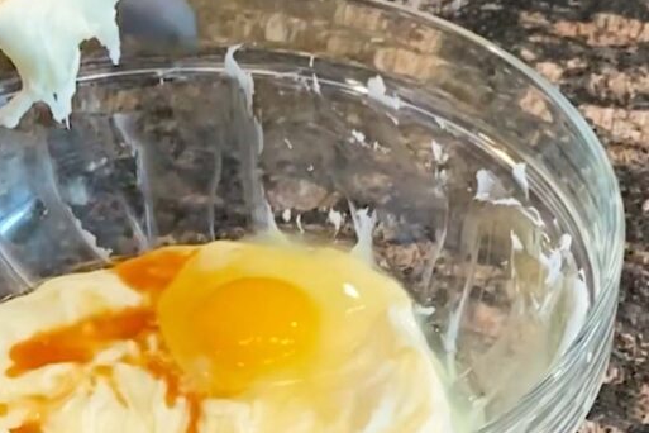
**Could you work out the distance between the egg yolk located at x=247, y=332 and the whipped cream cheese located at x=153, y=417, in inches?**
Approximately 1.5 inches

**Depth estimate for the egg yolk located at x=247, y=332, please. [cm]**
Approximately 58.7 centimetres

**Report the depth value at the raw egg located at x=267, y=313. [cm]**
Approximately 59.5 centimetres

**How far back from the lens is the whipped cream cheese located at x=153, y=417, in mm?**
Approximately 566 millimetres

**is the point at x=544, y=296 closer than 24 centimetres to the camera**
No

